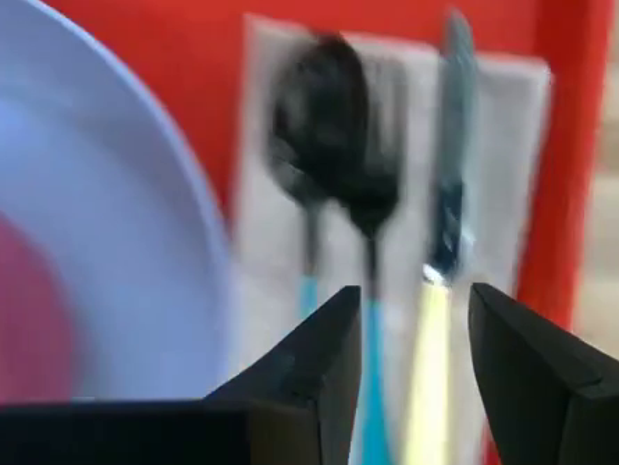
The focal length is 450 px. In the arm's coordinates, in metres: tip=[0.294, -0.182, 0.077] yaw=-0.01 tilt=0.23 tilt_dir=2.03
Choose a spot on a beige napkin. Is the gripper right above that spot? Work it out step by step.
Beige napkin: at (515, 78)
Spot straight below the gripper: (414, 240)
Gap right in the picture ≈ 0.036 m
Gap up in the picture ≈ 0.063 m
Picture right, in the arm's axes = (cos(yaw), sin(yaw)) = (cos(-0.01), sin(-0.01)) = (1.000, -0.010)
Picture up, in the arm's axes = (-sin(yaw), cos(yaw)) = (0.010, 1.000)
Move = gap right · picture right + gap up · picture up = 0.036 · (1.000, -0.010) + 0.063 · (0.010, 1.000) = (0.037, 0.063) m
New position = tip + move = (0.294, -0.182) + (0.037, 0.063) = (0.331, -0.119) m
Distance to move = √(0.037² + 0.063²) = 0.073 m
Lined up (within 0.02 m)? 0.073 ≥ 0.02, so no
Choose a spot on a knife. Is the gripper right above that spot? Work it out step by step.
Knife: at (434, 309)
Spot straight below the gripper: (414, 240)
Gap right in the picture ≈ 0.009 m
Gap up in the picture ≈ -0.028 m
Picture right, in the arm's axes = (cos(yaw), sin(yaw)) = (cos(-0.01), sin(-0.01)) = (1.000, -0.010)
Picture up, in the arm's axes = (-sin(yaw), cos(yaw)) = (0.010, 1.000)
Move = gap right · picture right + gap up · picture up = 0.009 · (1.000, -0.010) + (-0.028) · (0.010, 1.000) = (0.009, -0.028) m
New position = tip + move = (0.294, -0.182) + (0.009, -0.028) = (0.303, -0.210) m
Distance to move = √(0.009² + (-0.028)²) = 0.029 m
Lined up (within 0.02 m)? 0.029 ≥ 0.02, so no
